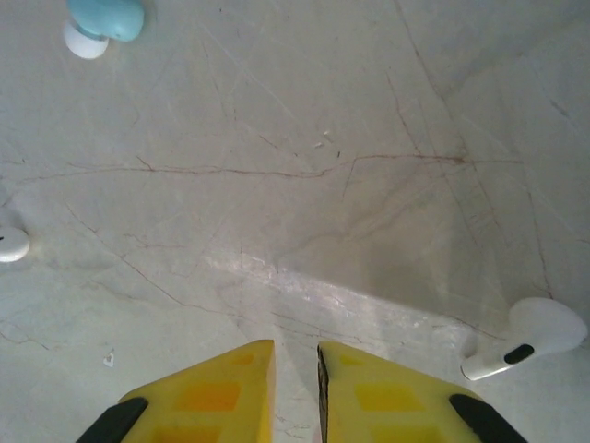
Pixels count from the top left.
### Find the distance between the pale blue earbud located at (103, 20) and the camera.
about 101 mm

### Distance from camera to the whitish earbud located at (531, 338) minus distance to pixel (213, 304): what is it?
about -32 mm

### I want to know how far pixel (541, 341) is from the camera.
about 98 mm

